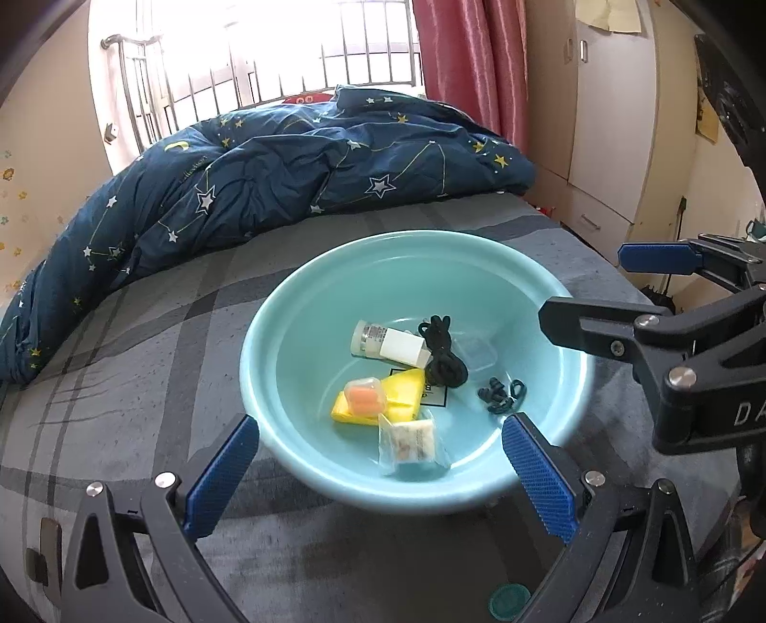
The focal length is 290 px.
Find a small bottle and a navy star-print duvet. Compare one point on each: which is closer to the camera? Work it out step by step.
Small bottle: pixel (371, 340), depth ≈ 29.2 cm
Navy star-print duvet: pixel (235, 176), depth ≈ 44.5 cm
Depths: 29.2 < 44.5
Answer: small bottle
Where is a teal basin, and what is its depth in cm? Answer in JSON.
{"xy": [397, 280], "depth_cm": 31.8}
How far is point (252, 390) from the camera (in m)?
0.184
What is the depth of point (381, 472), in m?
0.218
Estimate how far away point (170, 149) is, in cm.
44.6
